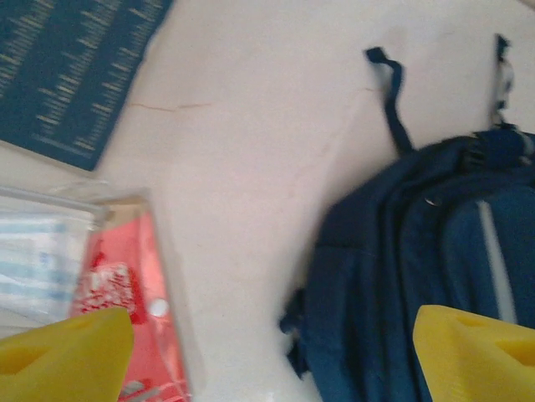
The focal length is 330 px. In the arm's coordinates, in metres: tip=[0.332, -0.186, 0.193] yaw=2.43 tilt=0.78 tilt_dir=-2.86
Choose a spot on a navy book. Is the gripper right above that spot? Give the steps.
Navy book: pixel (71, 54)
Where the gripper would land: (165, 280)
Error right in the picture: about -0.072 m
Error up in the picture: about 0.155 m
Picture right, in the arm's axes = (cos(yaw), sin(yaw)) = (cos(2.43), sin(2.43)) = (-0.757, 0.653)
Picture up, in the arm's axes = (-sin(yaw), cos(yaw)) = (-0.653, -0.757)
Move = error right * picture right + error up * picture up = -0.072 * (-0.757, 0.653) + 0.155 * (-0.653, -0.757) = (-0.047, -0.164) m
New position = tip + move = (0.332, -0.186) + (-0.047, -0.164) = (0.285, -0.350) m
Distance to move = sqrt((-0.047)^2 + (-0.164)^2) = 0.171 m
Lined up (within 0.02 m)? 0.171 >= 0.02, so no
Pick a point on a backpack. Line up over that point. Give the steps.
Backpack: pixel (437, 230)
Where the gripper would land: (165, 280)
Error right in the picture: about 0.204 m
Error up in the picture: about 0.036 m
Picture right, in the arm's axes = (cos(yaw), sin(yaw)) = (cos(2.43), sin(2.43)) = (-0.757, 0.653)
Picture up, in the arm's axes = (-sin(yaw), cos(yaw)) = (-0.653, -0.757)
Move = error right * picture right + error up * picture up = 0.204 * (-0.757, 0.653) + 0.036 * (-0.653, -0.757) = (-0.178, 0.106) m
New position = tip + move = (0.332, -0.186) + (-0.178, 0.106) = (0.154, -0.080) m
Distance to move = sqrt((-0.178)^2 + 0.106^2) = 0.207 m
Lined up to begin with (within 0.02 m)? 0.207 >= 0.02, so no
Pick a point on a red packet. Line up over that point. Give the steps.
Red packet: pixel (123, 276)
Where the gripper would land: (165, 280)
Error right in the picture: about -0.029 m
Error up in the picture: about 0.003 m
Picture right, in the arm's axes = (cos(yaw), sin(yaw)) = (cos(2.43), sin(2.43)) = (-0.757, 0.653)
Picture up, in the arm's axes = (-sin(yaw), cos(yaw)) = (-0.653, -0.757)
Move = error right * picture right + error up * picture up = -0.029 * (-0.757, 0.653) + 0.003 * (-0.653, -0.757) = (0.020, -0.021) m
New position = tip + move = (0.332, -0.186) + (0.020, -0.021) = (0.352, -0.207) m
Distance to move = sqrt(0.020^2 + (-0.021)^2) = 0.029 m
Lined up to begin with (within 0.02 m)? 0.029 >= 0.02, so no
